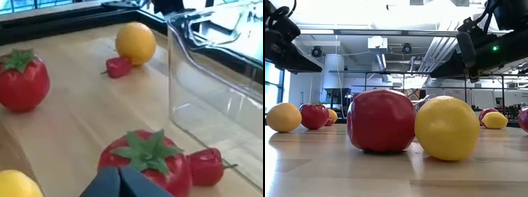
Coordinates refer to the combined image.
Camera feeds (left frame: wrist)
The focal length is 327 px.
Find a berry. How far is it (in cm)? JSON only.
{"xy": [205, 165], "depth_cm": 27.3}
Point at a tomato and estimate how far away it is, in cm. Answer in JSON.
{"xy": [146, 159], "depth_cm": 22.1}
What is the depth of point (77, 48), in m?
0.549
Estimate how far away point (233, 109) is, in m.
0.381
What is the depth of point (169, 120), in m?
0.368
